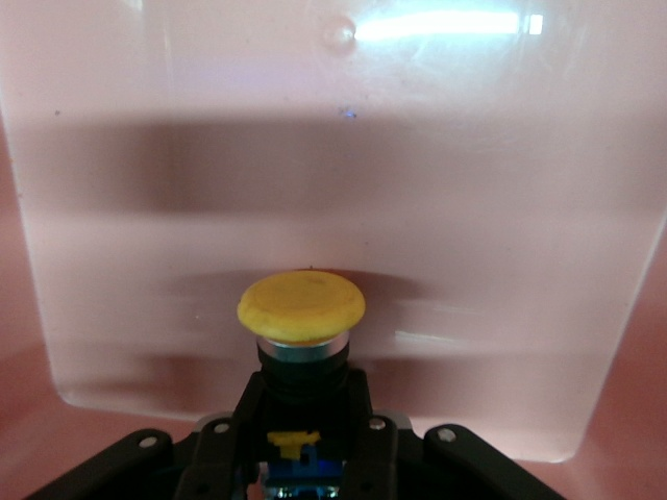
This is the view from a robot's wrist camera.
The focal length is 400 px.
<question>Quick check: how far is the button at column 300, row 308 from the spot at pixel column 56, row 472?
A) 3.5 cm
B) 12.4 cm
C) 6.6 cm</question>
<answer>B)</answer>
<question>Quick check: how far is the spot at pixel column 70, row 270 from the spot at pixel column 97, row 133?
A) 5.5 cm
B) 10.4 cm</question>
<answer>A)</answer>
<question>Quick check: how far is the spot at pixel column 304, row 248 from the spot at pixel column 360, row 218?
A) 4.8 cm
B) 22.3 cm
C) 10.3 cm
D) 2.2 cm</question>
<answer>D)</answer>
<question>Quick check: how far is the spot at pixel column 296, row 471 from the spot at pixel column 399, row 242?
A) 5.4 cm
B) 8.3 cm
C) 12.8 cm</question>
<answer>B)</answer>
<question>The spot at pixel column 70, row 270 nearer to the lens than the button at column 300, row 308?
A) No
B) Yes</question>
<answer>A)</answer>
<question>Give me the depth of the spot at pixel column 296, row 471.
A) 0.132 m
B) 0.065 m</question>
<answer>A)</answer>
